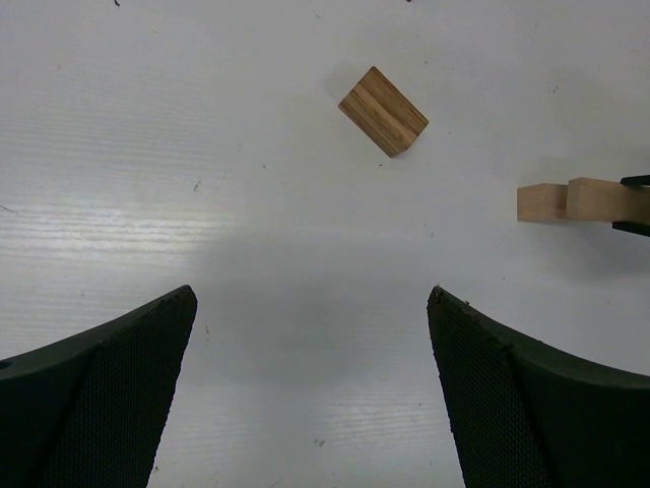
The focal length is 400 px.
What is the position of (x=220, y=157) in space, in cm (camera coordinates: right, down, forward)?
(-7.5, -6.5, 28.6)

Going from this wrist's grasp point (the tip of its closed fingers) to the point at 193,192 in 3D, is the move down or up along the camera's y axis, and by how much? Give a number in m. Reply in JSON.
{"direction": "up", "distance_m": 0.055}

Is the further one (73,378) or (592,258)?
(592,258)

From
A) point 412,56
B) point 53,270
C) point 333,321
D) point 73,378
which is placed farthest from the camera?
point 412,56

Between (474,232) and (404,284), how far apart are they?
0.08m

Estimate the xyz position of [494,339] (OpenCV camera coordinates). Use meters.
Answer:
(0.040, 0.022, 0.094)

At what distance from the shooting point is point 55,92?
258 millimetres

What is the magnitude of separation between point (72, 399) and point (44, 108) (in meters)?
0.25

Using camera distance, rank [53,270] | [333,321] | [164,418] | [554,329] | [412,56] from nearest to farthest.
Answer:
[164,418], [53,270], [333,321], [412,56], [554,329]

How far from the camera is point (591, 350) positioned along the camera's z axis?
0.38 meters

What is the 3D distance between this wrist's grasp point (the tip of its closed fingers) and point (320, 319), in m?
0.16

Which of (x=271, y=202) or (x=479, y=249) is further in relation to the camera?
(x=479, y=249)

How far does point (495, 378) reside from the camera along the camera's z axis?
9.1cm

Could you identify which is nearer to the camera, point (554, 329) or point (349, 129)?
point (349, 129)

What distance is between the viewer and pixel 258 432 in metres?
0.29

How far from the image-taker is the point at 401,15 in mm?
327

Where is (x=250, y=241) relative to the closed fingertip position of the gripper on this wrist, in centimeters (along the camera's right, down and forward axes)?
(-4.8, -2.1, 14.1)

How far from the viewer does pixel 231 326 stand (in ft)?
0.94

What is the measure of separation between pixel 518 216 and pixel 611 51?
201 mm

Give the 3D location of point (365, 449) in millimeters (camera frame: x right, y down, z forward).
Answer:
(32, 159, 313)

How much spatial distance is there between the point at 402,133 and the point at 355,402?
208 millimetres

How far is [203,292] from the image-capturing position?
0.922 feet

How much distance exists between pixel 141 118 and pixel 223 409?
0.692ft

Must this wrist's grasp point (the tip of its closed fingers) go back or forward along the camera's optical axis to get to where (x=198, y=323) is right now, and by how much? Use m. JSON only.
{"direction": "forward", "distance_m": 0.130}

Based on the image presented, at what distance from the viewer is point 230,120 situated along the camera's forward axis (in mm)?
288

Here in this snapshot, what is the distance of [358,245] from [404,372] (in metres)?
0.11

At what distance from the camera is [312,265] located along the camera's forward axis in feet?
0.99
